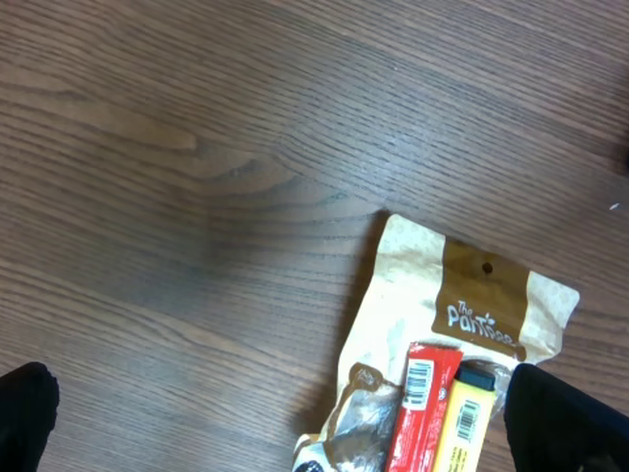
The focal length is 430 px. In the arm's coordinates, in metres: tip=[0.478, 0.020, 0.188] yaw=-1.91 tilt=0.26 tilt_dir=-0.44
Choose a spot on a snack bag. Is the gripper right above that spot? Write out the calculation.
Snack bag: at (452, 296)
Where the gripper would land: (263, 232)
Offset right in the picture ≈ 0.116 m
Offset up in the picture ≈ -0.034 m
Picture right, in the arm's axes = (cos(yaw), sin(yaw)) = (cos(-1.91), sin(-1.91)) = (-0.333, -0.943)
Picture up, in the arm's axes = (-sin(yaw), cos(yaw)) = (0.943, -0.333)
Move = offset right · picture right + offset up · picture up = 0.116 · (-0.333, -0.943) + (-0.034) · (0.943, -0.333) = (-0.071, -0.098) m
Target = tip + move = (0.478, 0.020) + (-0.071, -0.098) = (0.407, -0.078) m
Length of the move = √((-0.071)² + (-0.098)²) = 0.121 m
Lined up (within 0.02 m)? 0.121 ≥ 0.02, so no
